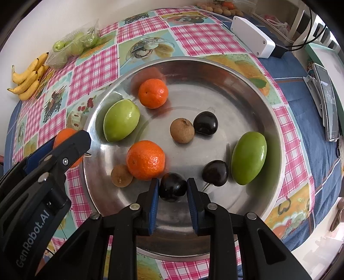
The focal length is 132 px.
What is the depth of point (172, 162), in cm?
14.8
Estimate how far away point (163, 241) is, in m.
0.114
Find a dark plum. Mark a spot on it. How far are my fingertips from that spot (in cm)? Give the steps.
Where the fingertips would meet: pixel (172, 184), depth ≈ 12.9 cm
Dark plum: pixel (172, 186), depth ≈ 10.6 cm
Ahead = object depth − fingertip depth = 10.6 − 12.9 = -2.3 cm
Right of the fingertips ≈ 0.0 cm
Down from the fingertips ≈ -0.4 cm
Distance = √(ahead² + right² + down²) = √((-2.3)² + 0.0² + (-0.4)²) = 2.3 cm
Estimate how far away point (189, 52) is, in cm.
18.1
